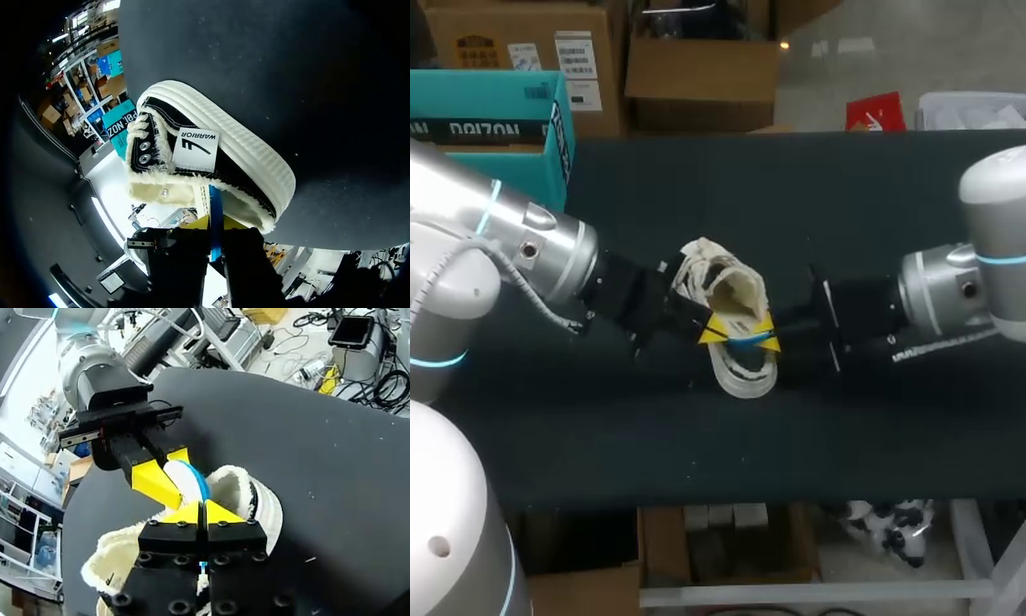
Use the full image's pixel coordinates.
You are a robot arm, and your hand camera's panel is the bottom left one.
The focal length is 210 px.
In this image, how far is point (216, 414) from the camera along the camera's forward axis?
0.976 ft

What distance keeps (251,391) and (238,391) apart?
0.027 meters

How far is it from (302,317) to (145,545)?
215.4 centimetres

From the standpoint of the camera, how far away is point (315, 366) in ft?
3.667

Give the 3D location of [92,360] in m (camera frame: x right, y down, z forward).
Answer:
(-0.138, -0.117, 0.200)

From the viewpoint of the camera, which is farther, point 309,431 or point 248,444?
point 248,444

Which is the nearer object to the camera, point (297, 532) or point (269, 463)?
point (297, 532)

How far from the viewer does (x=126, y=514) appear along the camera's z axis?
0.337 metres

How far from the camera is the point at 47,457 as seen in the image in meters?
3.627

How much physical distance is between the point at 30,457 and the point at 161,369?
13.499ft

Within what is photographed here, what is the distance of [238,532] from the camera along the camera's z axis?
0.085 m

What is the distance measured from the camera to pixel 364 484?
0.127 m

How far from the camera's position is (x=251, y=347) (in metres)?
1.566

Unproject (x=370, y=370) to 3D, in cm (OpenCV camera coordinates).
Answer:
(75.2, -36.9, 62.9)

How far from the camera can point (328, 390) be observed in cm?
96.9

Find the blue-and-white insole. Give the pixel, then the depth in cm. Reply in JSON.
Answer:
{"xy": [190, 477], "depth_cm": 13.2}

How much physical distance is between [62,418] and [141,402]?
4.915 metres

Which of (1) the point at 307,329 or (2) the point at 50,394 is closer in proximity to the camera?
(1) the point at 307,329
